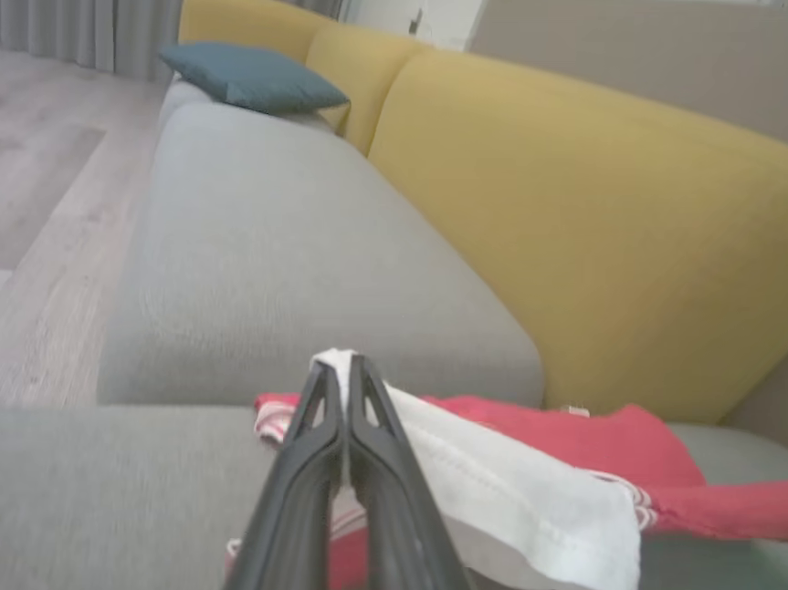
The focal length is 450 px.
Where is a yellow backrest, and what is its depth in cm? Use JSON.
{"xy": [606, 221], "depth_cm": 61.1}
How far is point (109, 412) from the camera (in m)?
0.310
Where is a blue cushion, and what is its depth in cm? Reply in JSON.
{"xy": [250, 74], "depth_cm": 135.3}
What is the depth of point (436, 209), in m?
1.019
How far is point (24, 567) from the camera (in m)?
0.203
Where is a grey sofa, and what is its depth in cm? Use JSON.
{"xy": [267, 231], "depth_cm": 61.5}
